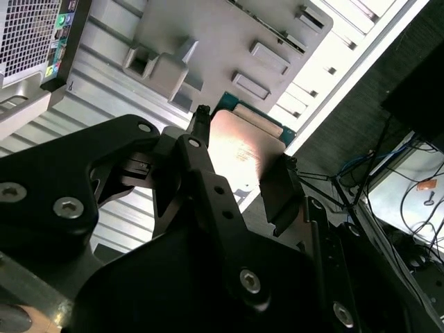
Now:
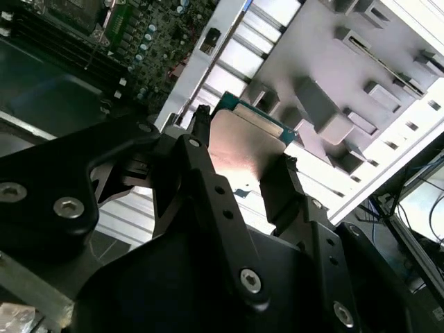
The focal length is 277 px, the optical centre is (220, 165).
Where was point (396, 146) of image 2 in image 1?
[299, 114]
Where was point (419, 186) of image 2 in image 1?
[387, 176]
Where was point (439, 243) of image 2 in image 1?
[412, 235]
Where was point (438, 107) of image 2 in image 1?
[334, 70]
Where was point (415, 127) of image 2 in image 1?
[315, 94]
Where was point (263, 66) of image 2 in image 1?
[140, 26]
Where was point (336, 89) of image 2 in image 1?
[220, 50]
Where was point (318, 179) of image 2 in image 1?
hidden
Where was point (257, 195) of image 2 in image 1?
hidden
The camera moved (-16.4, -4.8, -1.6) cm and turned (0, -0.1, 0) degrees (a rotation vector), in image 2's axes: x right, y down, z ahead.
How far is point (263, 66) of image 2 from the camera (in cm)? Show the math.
Same point in image 1: (140, 26)
Lens distortion: small
With the camera's turn undone = (140, 26) rotated by (0, 0.1, 0) degrees = (141, 26)
Shift in x = 141 - 263 = -122 px
Pixels from centre = 141 - 220 = -79 px
Depth = (focal length × move right - pixels from centre × move ahead) / shift = (277 × (-16.4) - (-79) × (-1.6)) / (-122) = (-4542.8 - 126.4) / (-122) = -4669.2 / (-122) = 38.3 cm
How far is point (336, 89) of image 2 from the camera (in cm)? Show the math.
Same point in image 1: (220, 50)
Lens distortion: small
With the camera's turn undone = (220, 50) rotated by (0, 0.1, 0) degrees = (220, 50)
Shift in x = 220 - 336 = -116 px
Pixels from centre = 220 - 220 = 0 px
Depth = (focal length × move right - pixels from centre × move ahead) / shift = (277 × (-16.4) - 0 × (-1.6)) / (-116) = (-4542.8 - 0) / (-116) = -4542.8 / (-116) = 39.2 cm
